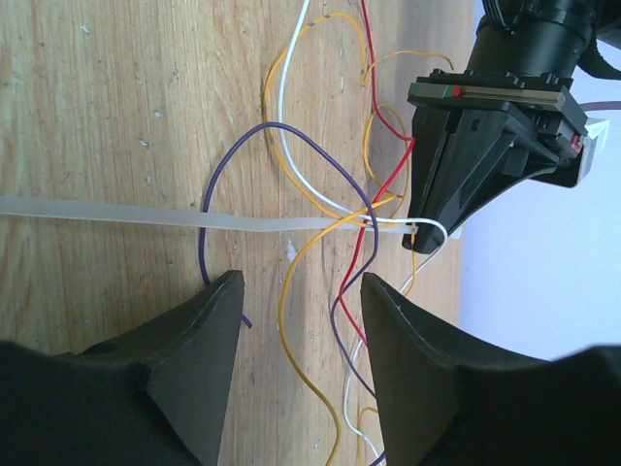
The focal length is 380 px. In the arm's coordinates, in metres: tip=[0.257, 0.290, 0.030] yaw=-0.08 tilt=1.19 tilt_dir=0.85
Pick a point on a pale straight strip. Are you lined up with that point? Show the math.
Pale straight strip: at (65, 209)
Going straight down, the gripper lands at: (247, 275)
Offset right in the picture ≈ -0.073 m
Offset up in the picture ≈ 0.027 m
Picture right, in the arm's axes = (cos(yaw), sin(yaw)) = (cos(-0.08), sin(-0.08)) = (0.997, -0.080)
Picture up, in the arm's axes = (-sin(yaw), cos(yaw)) = (0.080, 0.997)
Move = offset right × picture right + offset up × picture up = -0.073 × (0.997, -0.080) + 0.027 × (0.080, 0.997) = (-0.071, 0.033) m
New position = tip + move = (0.257, 0.290) + (-0.071, 0.033) = (0.186, 0.323) m
Distance to move = √((-0.071)² + 0.033²) = 0.078 m
Lined up (within 0.02 m)? 0.078 ≥ 0.02, so no
